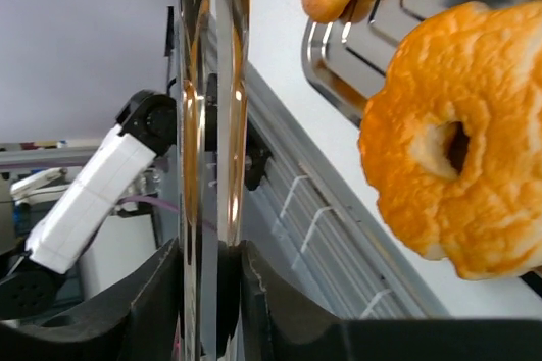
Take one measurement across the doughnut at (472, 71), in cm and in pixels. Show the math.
True size ≈ 13.7 cm
Edge pixels: (456, 7), (456, 271)
Size in pixels = 271 - 7 = 264 px
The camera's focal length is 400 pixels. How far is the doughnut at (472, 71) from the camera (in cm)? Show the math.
Distance from the camera = focal length × true size / size in pixels = 400 × 13.7 / 264 = 20.8 cm
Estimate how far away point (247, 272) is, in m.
0.107
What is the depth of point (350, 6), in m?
0.319
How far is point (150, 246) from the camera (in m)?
2.774
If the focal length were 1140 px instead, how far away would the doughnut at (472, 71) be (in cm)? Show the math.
Distance from the camera = focal length × true size / size in pixels = 1140 × 13.7 / 264 = 59.2 cm
